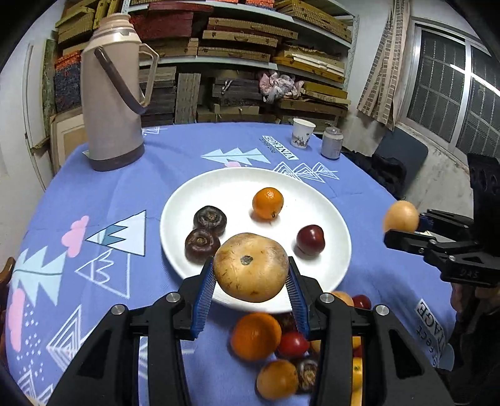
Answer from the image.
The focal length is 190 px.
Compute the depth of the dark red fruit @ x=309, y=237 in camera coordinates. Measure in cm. about 23.1 cm
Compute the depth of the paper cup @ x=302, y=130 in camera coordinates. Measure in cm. about 53.6 cm
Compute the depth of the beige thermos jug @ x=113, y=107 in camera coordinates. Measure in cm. about 28.0 cm
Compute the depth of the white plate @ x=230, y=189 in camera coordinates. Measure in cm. about 32.8 cm
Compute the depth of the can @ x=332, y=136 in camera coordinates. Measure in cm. about 50.5 cm
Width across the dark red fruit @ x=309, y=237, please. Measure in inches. about 1.4 in
